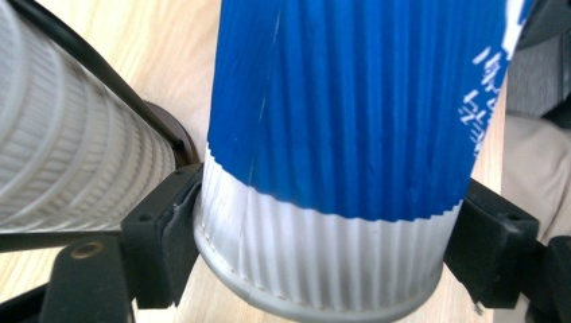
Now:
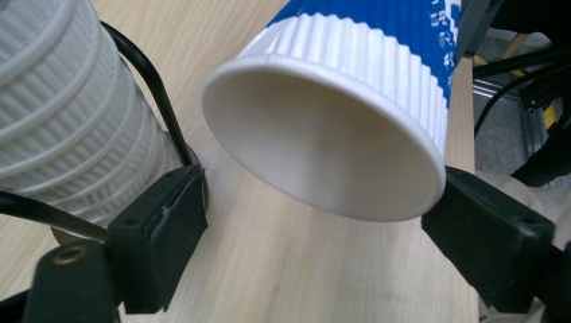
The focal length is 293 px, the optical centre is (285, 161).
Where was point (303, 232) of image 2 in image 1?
hidden
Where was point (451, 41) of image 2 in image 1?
moved
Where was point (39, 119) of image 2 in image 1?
out of view
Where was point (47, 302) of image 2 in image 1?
on the gripper
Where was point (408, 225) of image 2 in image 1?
hidden
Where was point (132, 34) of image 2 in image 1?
out of view
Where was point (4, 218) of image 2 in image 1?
out of view
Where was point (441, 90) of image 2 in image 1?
moved
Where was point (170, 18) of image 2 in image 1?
out of view
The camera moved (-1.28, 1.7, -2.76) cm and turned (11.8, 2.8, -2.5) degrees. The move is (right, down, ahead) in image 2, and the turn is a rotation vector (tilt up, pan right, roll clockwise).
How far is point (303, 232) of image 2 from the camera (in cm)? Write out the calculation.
Same point in image 1: hidden, so can't triangulate
Estimated depth ≈ 22.8 cm
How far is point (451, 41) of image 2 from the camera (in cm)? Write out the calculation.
Same point in image 1: it moved, so can't triangulate
Estimated depth ≈ 8.9 cm
